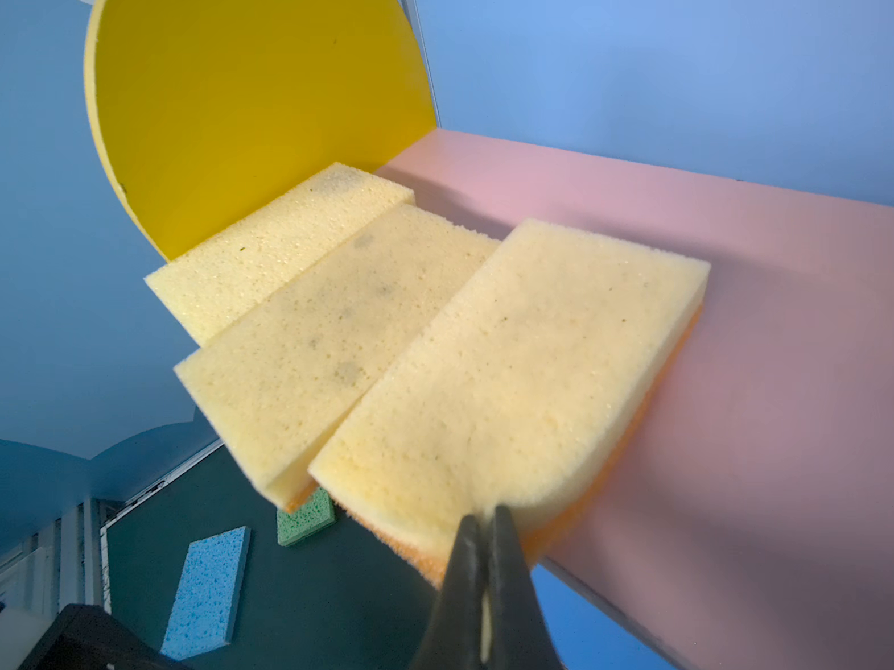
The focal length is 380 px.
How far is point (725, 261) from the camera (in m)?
0.165
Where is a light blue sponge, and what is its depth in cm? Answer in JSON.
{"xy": [205, 600], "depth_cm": 47.5}
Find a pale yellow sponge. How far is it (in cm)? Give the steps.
Pixel: (221, 278)
Opposite edges: (172, 313), (373, 175)
Apparent size = √((373 − 172)² + (313 − 175)²) = 244 px
True size ≈ 11.5 cm
Distance = focal length × true size ÷ apparent size = 380 × 11.5 ÷ 244 = 17.9 cm
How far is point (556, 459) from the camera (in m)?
0.100
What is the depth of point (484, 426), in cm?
10.8
